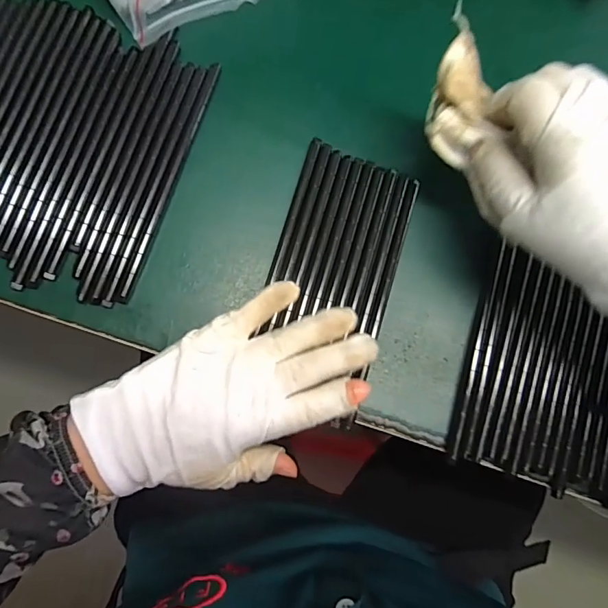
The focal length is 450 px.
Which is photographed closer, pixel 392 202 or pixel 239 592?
pixel 239 592

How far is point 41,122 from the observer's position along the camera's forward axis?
0.295m

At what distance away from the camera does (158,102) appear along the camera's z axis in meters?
0.302

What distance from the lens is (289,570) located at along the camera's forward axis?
269 mm

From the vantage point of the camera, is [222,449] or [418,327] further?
[418,327]

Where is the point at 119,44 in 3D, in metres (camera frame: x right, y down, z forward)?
(-0.127, -0.179, 0.307)

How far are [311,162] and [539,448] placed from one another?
238mm

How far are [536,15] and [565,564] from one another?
2.654 feet

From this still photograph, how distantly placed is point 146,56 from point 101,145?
71mm

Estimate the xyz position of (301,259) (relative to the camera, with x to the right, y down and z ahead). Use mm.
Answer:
(-2, -29, 292)

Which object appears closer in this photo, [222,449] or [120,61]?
[222,449]

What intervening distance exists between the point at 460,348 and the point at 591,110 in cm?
15.3

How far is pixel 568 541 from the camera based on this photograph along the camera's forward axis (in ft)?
2.443

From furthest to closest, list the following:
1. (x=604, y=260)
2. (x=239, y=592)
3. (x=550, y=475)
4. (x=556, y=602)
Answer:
1. (x=556, y=602)
2. (x=550, y=475)
3. (x=239, y=592)
4. (x=604, y=260)

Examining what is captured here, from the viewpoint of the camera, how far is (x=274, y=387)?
254 mm

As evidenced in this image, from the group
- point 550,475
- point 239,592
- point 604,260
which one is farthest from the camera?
point 550,475

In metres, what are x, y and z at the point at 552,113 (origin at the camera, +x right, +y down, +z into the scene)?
(0.115, -0.088, 0.207)

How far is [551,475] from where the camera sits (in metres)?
0.287

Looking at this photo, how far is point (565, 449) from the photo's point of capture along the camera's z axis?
0.938 feet

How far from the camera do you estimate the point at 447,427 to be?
0.289 meters

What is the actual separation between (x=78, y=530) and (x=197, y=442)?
0.252ft

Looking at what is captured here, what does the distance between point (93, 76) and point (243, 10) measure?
115 millimetres

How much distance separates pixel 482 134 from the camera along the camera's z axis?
0.787 feet
